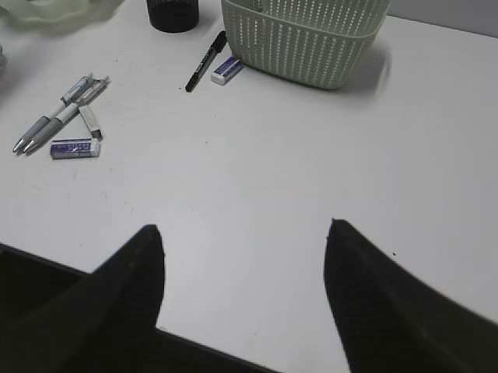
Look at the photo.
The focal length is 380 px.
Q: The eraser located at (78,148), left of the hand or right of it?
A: Left
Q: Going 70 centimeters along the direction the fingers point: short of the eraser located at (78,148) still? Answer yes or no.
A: No
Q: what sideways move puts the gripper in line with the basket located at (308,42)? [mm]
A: Right 81 millimeters
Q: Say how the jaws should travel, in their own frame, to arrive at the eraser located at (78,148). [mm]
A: Left 179 millimeters, down 78 millimeters, forward 300 millimeters
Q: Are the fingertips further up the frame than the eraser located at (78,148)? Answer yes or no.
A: No
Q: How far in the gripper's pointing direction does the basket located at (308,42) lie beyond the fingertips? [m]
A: 0.380 meters
